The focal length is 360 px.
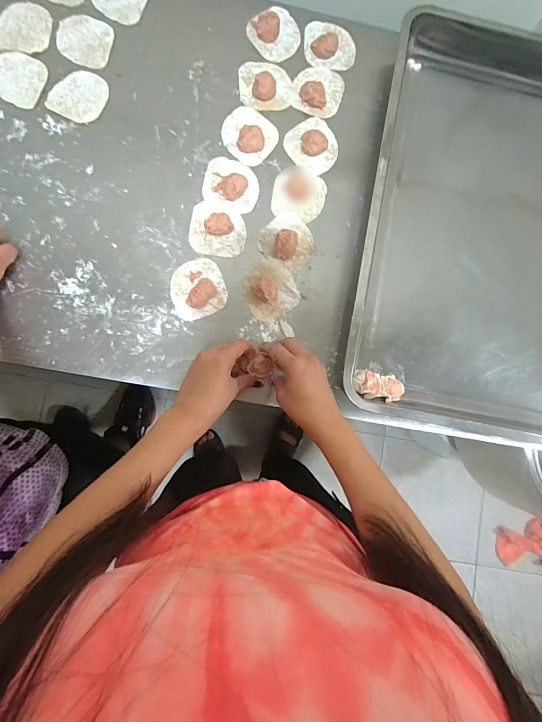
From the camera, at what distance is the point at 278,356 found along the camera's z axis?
1.422 ft

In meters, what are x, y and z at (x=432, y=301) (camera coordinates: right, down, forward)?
(0.243, -0.089, 0.543)

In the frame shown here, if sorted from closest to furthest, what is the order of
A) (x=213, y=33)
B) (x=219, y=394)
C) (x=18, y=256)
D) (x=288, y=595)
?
(x=288, y=595)
(x=219, y=394)
(x=18, y=256)
(x=213, y=33)

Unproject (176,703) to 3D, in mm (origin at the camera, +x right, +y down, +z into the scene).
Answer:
(-34, 123, 130)

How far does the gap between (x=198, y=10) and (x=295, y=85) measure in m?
0.177

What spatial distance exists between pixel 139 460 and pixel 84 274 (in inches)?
10.87

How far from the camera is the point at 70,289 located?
486mm

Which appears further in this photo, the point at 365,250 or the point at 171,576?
the point at 365,250

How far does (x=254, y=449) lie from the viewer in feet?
4.027

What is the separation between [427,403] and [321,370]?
18.6 cm

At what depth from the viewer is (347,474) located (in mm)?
376

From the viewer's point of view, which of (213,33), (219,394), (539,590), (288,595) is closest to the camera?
(288,595)

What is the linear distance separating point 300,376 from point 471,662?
284 mm

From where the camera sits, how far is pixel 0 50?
0.504m

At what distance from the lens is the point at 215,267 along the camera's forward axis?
50.6 cm

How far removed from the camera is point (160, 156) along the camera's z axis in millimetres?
514

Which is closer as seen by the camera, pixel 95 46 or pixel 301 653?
pixel 301 653

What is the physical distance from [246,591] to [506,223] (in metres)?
0.644

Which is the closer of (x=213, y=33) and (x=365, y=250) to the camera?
(x=365, y=250)

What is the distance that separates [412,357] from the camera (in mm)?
522

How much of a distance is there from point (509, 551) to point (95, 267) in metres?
1.572

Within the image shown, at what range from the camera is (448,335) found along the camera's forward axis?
536 mm

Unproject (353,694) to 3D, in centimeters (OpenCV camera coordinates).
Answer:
(3.2, 12.8, 13.9)
